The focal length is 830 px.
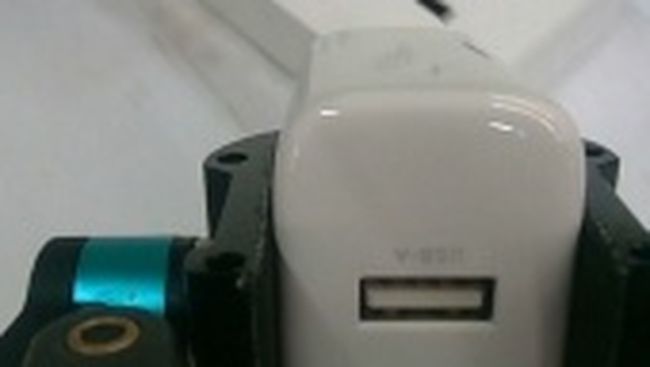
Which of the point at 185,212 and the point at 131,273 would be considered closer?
the point at 131,273

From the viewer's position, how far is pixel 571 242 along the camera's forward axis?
0.092 m

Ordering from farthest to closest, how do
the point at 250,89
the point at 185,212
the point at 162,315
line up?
the point at 250,89 > the point at 185,212 > the point at 162,315

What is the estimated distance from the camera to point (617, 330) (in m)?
0.082

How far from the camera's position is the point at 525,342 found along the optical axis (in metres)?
0.094

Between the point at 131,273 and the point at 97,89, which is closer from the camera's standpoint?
the point at 131,273

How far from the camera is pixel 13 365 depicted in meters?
0.080

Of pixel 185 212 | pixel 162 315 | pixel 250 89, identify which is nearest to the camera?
pixel 162 315

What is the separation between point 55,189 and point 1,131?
0.092 ft

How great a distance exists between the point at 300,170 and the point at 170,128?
16.4 centimetres

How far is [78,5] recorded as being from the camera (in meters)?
0.276

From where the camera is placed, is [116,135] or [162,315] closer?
[162,315]

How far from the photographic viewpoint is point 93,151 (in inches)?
9.69

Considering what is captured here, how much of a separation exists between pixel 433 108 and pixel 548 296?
0.025 meters

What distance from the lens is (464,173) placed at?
3.51 inches

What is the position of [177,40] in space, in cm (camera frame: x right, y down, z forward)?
(-4.6, -4.4, 26.6)

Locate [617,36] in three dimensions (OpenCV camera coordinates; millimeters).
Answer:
(89, -44, 256)

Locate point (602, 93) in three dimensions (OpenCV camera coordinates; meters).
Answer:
(0.081, -0.026, 0.245)

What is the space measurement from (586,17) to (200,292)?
180 millimetres

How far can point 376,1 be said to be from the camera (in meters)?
0.229

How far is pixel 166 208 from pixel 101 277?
148 millimetres

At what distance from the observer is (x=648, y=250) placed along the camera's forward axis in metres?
0.084

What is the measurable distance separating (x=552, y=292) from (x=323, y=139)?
1.22 inches
